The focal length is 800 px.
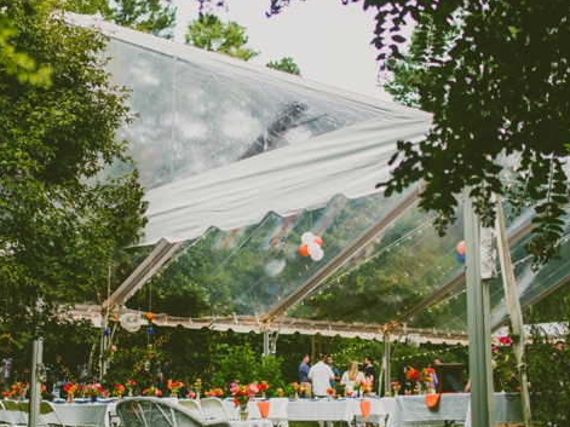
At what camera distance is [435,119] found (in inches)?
107

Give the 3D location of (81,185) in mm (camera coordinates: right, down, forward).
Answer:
(-2303, -316, 8995)

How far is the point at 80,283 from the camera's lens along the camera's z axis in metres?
8.48

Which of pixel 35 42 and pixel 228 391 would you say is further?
pixel 228 391

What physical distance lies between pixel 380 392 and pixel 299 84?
32.3 feet

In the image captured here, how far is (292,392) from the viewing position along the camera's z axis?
1245 cm

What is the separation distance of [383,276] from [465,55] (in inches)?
415

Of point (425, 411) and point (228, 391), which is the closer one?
point (425, 411)

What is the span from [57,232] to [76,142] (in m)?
1.14

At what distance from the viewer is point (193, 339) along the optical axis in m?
18.6

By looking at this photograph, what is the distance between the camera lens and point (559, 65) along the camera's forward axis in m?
3.05

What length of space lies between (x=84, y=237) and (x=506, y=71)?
6.34 meters

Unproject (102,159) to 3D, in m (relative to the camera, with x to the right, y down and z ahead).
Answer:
(-2.23, -0.66, 9.70)

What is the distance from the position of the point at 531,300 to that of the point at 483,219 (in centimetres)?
1241

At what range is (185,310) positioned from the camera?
1358cm

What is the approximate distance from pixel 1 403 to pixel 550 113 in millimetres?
8237

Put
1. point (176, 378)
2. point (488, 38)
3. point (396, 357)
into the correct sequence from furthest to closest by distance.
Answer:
point (396, 357) → point (176, 378) → point (488, 38)

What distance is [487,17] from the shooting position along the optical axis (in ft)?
10.2

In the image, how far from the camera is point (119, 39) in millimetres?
9578

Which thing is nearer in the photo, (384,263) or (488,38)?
(488,38)

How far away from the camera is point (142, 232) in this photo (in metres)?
9.32

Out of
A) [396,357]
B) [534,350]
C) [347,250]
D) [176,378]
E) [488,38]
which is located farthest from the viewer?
[396,357]

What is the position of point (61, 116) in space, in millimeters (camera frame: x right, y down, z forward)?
(-2338, -1012, 8285)
